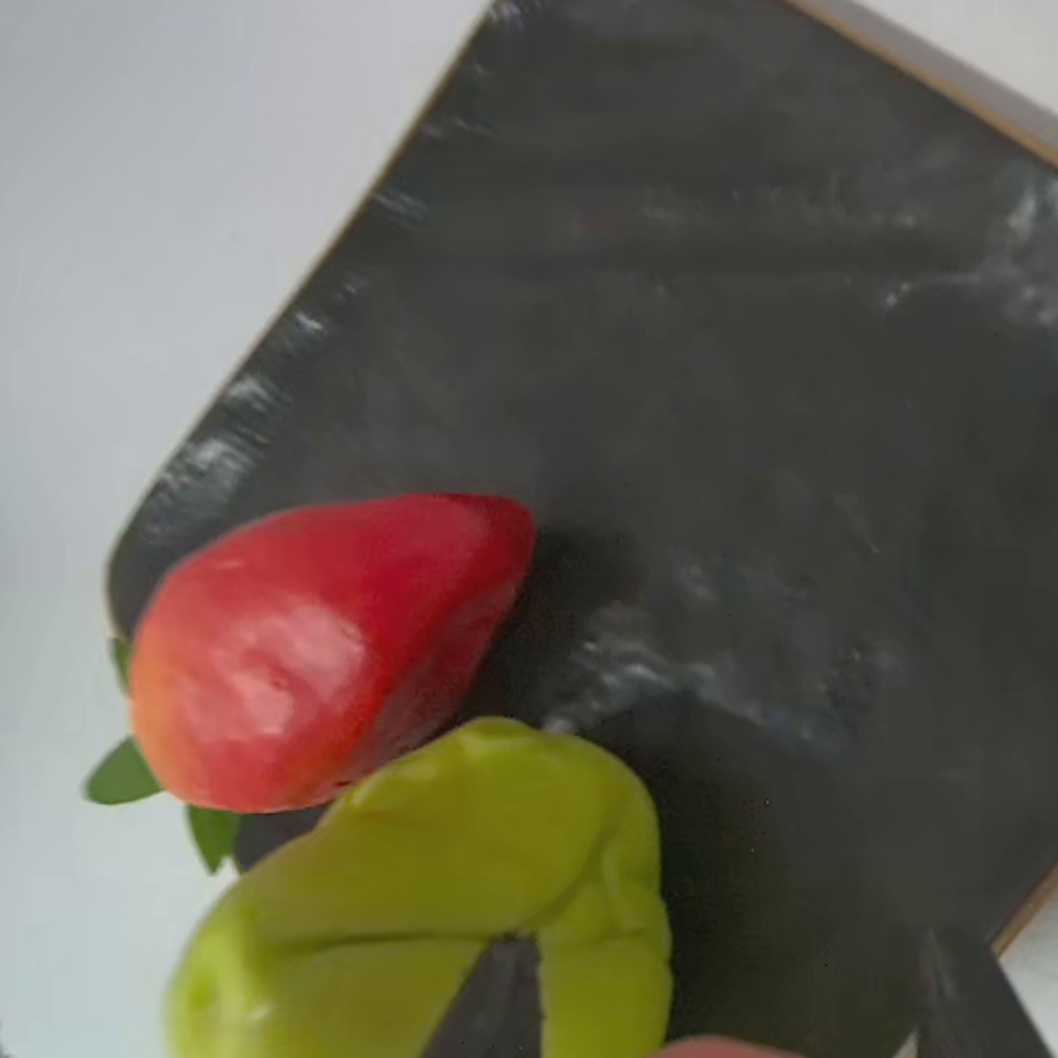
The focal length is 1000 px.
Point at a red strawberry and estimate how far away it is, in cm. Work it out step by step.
Location: (320, 645)
Opposite edges: (128, 680), (496, 634)
Apparent span = √((496 - 128)² + (680 - 634)²) = 371 px
Actual span ≈ 6.4 cm
Distance from the camera = focal length × actual span / apparent span = 1000 × 6.4 / 371 = 17.3 cm
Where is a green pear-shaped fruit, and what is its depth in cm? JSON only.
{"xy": [406, 933], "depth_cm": 13.5}
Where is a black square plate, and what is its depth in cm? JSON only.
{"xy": [872, 269], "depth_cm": 18.9}
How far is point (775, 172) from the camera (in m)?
0.203
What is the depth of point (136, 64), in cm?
32.1
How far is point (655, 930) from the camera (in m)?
0.160
